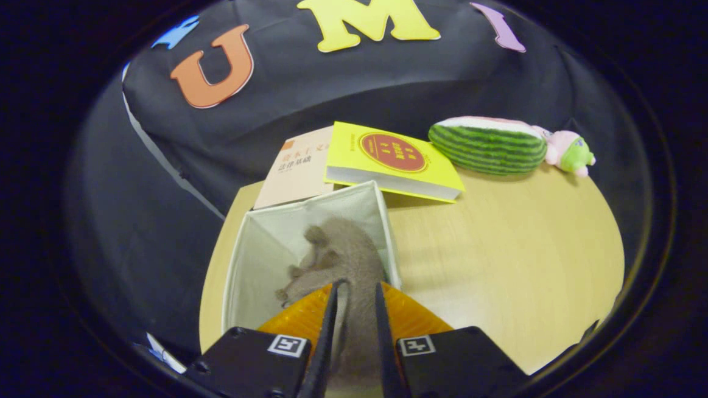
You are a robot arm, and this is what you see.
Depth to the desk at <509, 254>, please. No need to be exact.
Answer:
approx. 10 in
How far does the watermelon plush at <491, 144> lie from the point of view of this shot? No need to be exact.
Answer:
approx. 12 in
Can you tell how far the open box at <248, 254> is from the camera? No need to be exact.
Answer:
approx. 9 in
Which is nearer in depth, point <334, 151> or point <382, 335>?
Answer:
point <382, 335>
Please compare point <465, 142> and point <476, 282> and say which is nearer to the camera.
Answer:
point <476, 282>
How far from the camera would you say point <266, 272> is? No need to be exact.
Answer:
approx. 9 in
